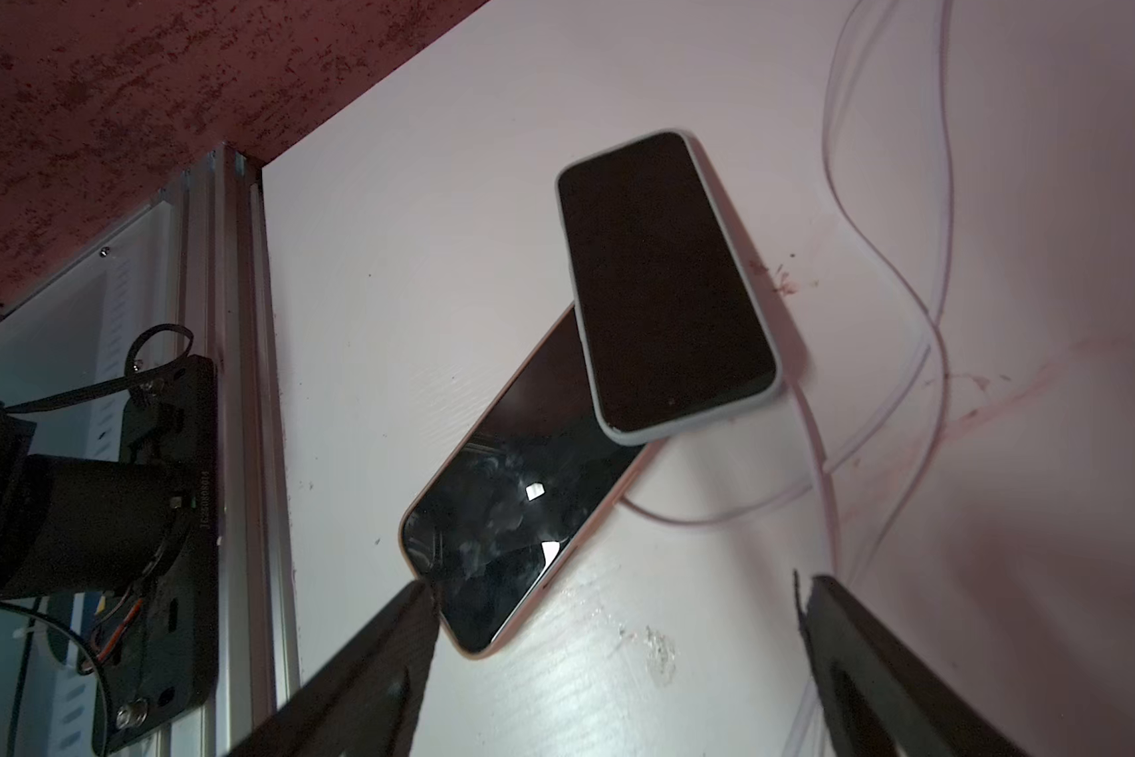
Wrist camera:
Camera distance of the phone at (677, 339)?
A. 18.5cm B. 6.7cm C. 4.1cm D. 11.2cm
A. 18.5cm
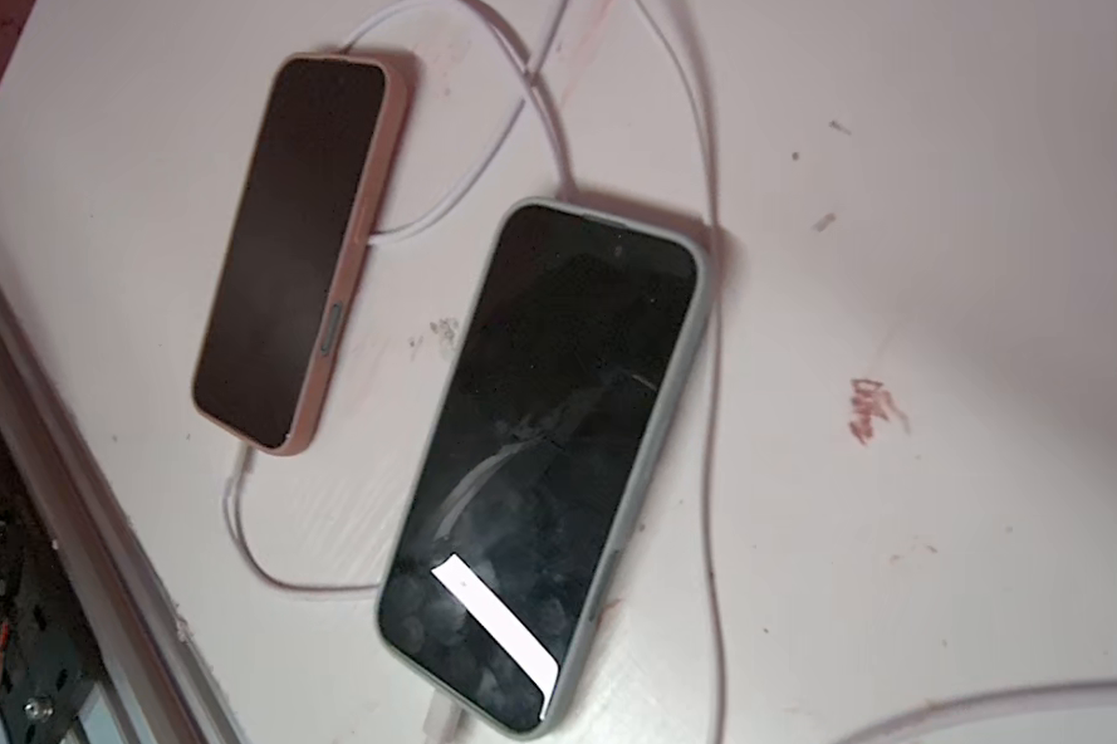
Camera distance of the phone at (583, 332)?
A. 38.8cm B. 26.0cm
B. 26.0cm
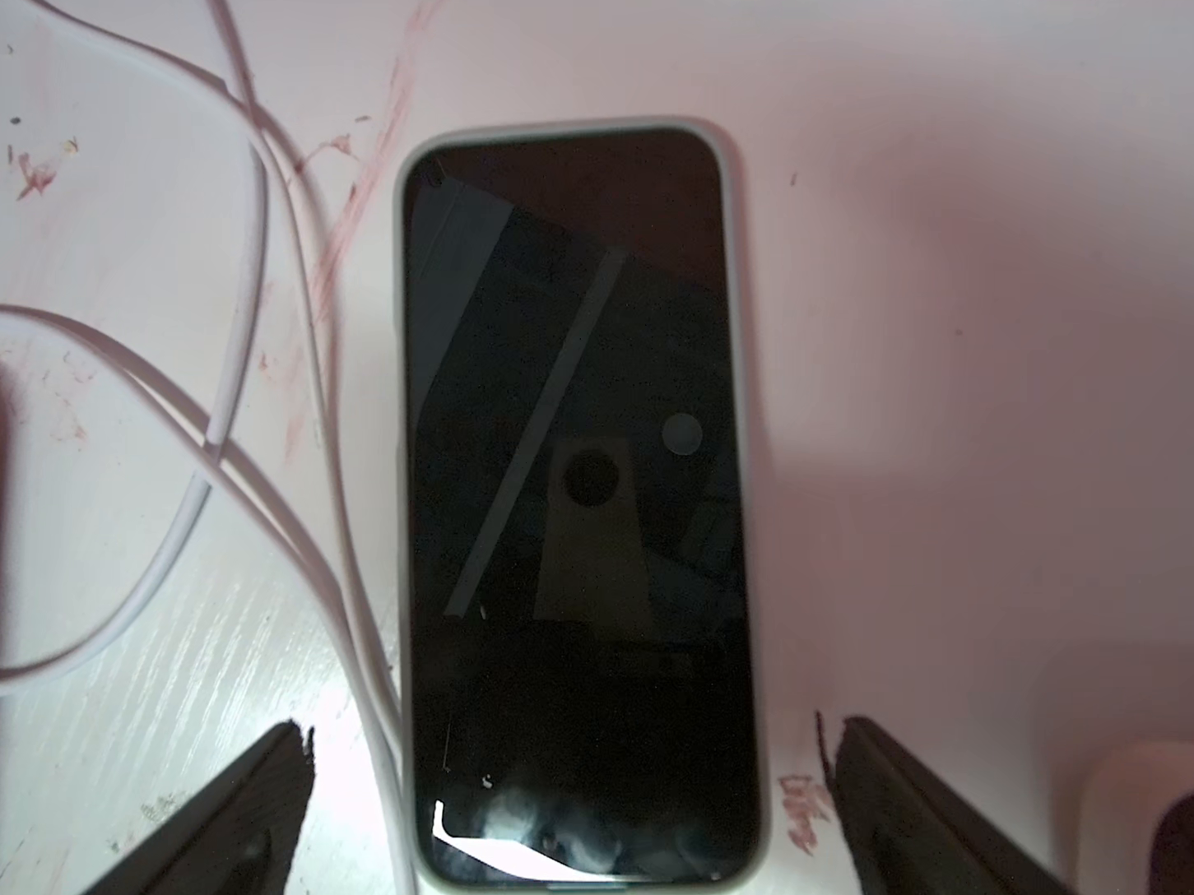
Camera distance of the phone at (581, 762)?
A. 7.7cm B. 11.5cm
B. 11.5cm
